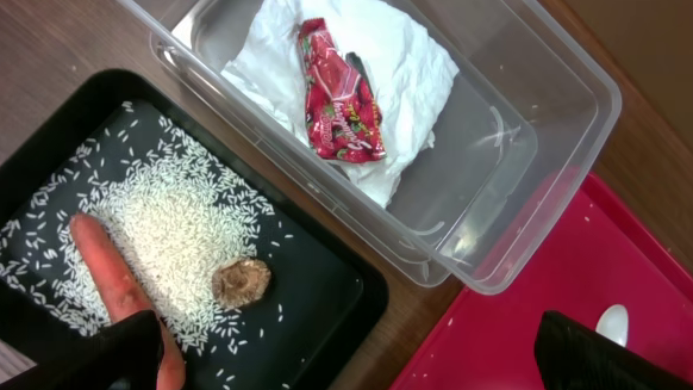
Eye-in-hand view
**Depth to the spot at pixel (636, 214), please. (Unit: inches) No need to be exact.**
Approximately 16 in

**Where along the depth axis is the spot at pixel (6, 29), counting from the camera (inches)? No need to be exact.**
Approximately 11 in

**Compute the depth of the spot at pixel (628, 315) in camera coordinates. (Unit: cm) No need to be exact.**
Approximately 40 cm

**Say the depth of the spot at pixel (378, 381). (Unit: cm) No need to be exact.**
Approximately 34 cm

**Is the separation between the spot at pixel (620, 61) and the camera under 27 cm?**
No

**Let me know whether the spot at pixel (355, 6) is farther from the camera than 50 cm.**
No

